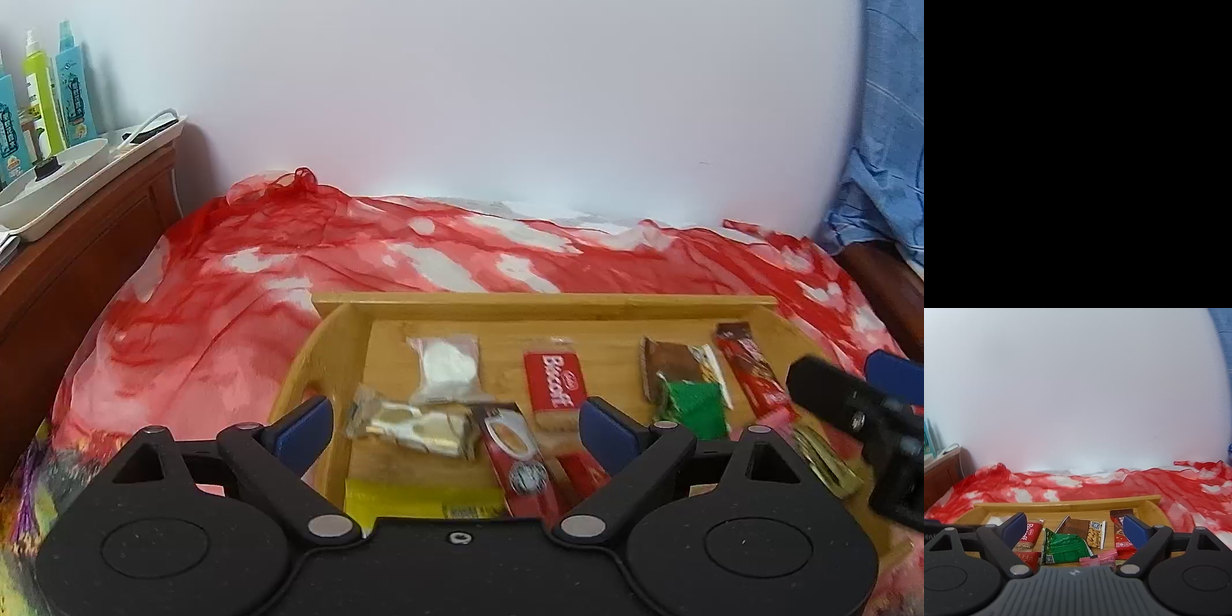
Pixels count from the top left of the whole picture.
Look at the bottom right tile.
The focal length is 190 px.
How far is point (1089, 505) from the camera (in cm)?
32.5
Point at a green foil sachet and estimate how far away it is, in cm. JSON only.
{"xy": [1065, 549], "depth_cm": 22.6}
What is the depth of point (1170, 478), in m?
0.42
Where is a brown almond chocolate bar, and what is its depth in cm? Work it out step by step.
Pixel: (1085, 531)
Edge pixels: (1057, 528), (1104, 535)
Size in pixels = sqrt((1104 - 1057)**2 + (535 - 528)**2) = 48 px
Actual size ~ 7.1 cm
Depth = focal length * actual size / size in pixels = 190 * 7.1 / 48 = 28.1 cm
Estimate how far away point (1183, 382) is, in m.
0.42
